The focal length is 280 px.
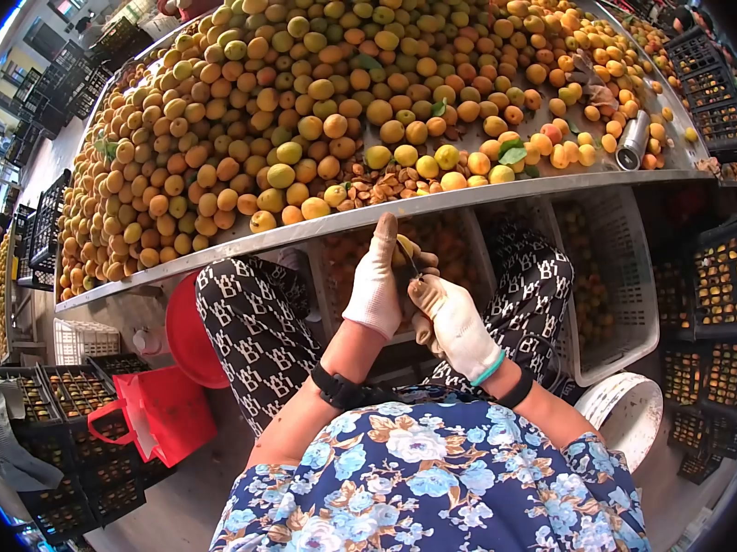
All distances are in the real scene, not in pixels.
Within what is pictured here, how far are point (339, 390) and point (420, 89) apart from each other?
1.660ft

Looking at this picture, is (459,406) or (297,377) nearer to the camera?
(459,406)

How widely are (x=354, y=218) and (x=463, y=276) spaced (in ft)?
1.113

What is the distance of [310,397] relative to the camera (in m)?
0.297

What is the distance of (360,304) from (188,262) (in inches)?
12.52

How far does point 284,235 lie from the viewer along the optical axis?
396 millimetres

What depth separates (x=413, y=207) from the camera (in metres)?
0.380

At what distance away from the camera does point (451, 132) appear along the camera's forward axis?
447mm

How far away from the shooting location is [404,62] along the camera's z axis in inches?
17.05

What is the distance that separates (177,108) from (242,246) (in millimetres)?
298

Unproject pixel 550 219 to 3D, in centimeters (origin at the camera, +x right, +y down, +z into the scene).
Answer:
(42.0, -12.7, 54.7)

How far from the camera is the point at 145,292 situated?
86.9cm

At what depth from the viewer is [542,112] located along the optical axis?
448 mm

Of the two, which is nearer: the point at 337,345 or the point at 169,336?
the point at 337,345

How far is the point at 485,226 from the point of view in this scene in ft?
2.232

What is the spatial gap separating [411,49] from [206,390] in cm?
108.8

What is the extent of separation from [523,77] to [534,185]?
0.361 meters

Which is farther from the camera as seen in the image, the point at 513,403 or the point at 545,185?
the point at 545,185

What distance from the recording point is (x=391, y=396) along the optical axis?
31.0 cm

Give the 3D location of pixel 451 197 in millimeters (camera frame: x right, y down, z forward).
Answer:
(117, -110, 376)

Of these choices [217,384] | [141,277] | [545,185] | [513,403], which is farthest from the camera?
[217,384]

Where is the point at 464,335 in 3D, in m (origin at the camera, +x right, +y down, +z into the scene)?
(0.099, 0.061, 0.277)

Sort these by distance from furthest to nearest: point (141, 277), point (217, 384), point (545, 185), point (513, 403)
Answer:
point (217, 384) → point (141, 277) → point (545, 185) → point (513, 403)
